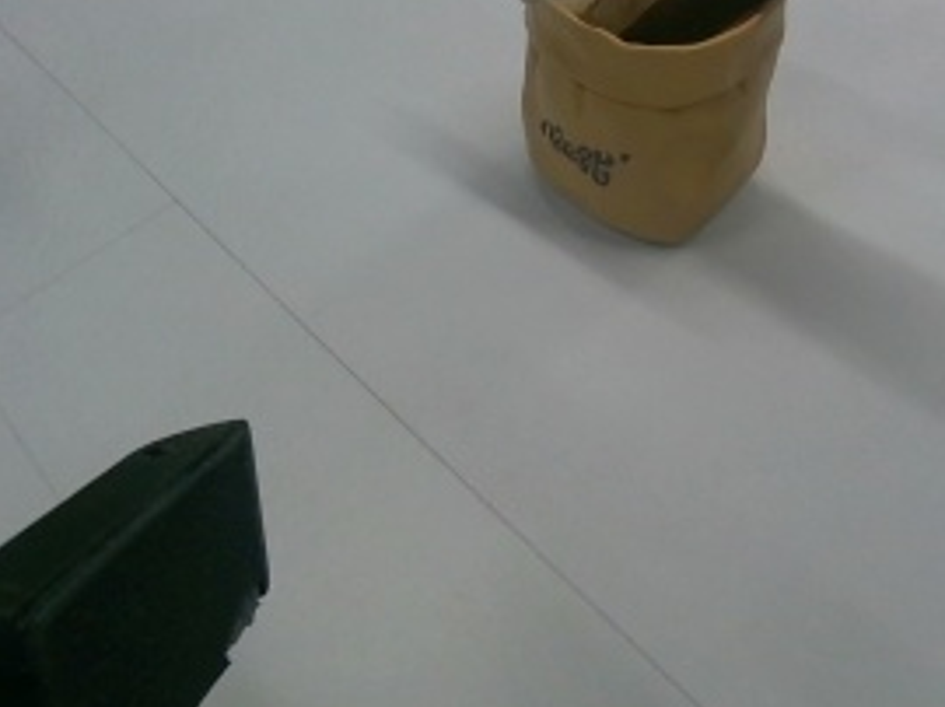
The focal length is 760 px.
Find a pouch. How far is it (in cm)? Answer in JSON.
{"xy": [649, 120], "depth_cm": 22.0}
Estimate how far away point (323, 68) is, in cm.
33.6
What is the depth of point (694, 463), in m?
0.222
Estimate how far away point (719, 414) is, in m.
0.230
